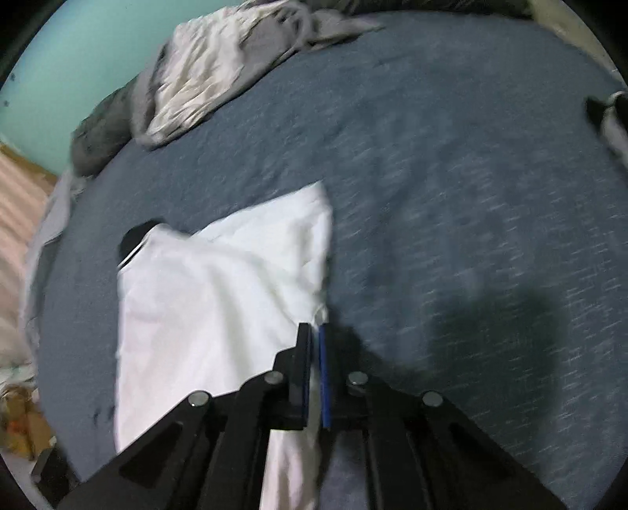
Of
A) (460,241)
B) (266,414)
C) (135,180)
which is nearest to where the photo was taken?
(266,414)

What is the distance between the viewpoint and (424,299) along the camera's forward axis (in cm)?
12.2

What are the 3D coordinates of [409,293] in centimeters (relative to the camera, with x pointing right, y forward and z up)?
(5.2, 12.7, -1.3)

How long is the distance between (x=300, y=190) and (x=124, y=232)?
31.1cm

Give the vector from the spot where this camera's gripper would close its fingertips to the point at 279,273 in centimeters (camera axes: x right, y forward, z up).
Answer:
(-2.3, 2.1, 3.5)

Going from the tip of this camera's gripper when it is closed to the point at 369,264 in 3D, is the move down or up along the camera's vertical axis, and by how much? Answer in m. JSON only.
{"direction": "up", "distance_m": 0.040}

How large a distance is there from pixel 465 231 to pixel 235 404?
0.477ft

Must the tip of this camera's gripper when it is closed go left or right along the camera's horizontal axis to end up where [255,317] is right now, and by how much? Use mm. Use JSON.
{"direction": "left", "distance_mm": 36}

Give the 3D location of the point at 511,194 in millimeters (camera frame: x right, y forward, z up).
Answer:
(132, 117, 51)

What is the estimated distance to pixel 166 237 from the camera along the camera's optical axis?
183 millimetres

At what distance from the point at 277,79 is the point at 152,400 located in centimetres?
45.0

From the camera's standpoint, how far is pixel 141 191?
32.3 centimetres

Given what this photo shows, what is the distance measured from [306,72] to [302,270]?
327 millimetres

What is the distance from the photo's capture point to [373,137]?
177mm

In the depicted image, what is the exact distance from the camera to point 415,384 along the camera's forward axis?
0.11 m

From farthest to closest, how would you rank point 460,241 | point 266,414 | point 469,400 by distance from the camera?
point 460,241, point 469,400, point 266,414

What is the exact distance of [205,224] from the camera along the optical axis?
0.693 feet

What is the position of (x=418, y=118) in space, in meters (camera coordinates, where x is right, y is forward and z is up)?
(0.092, 0.168, 0.134)

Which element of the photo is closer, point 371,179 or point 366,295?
point 366,295

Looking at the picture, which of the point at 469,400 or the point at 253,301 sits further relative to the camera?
the point at 253,301

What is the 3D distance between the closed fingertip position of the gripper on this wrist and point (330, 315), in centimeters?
1.7

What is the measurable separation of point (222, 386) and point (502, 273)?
17.5cm

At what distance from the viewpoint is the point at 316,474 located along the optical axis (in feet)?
0.34

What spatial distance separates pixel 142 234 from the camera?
195 millimetres

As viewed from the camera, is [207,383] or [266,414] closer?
[266,414]

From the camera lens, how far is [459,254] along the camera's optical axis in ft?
0.40

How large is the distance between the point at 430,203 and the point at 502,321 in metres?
0.09
